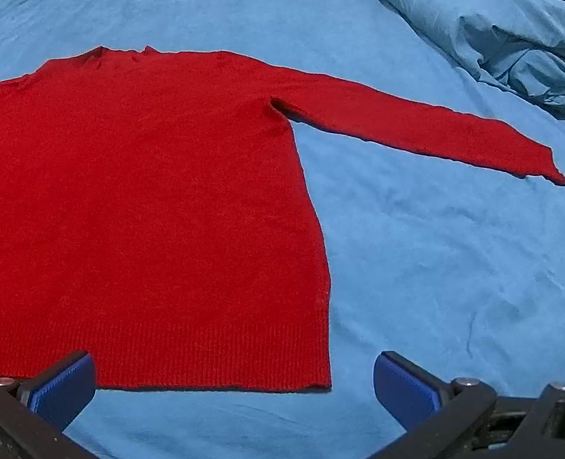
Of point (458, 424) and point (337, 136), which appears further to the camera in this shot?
point (337, 136)

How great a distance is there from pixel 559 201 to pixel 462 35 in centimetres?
33.2

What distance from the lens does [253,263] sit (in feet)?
1.158

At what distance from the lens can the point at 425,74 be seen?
640 millimetres

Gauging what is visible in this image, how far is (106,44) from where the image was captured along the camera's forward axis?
672mm

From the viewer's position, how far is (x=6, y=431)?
0.062 meters

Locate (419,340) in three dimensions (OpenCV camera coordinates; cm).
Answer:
(10.9, 8.4, 31.9)

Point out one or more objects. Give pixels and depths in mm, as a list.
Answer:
- ribbed hem [167, 360]: 286 mm

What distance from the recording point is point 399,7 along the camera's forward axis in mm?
839

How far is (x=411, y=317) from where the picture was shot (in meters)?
0.334

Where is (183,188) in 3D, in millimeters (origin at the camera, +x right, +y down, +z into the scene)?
(-95, -41, 411)

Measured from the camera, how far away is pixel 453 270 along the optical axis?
373 millimetres

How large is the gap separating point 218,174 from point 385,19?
619mm

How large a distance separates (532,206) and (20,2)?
1221mm

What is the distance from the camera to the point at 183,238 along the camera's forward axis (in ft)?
1.199

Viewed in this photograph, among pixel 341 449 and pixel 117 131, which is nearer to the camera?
pixel 341 449

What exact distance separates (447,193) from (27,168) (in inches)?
18.11
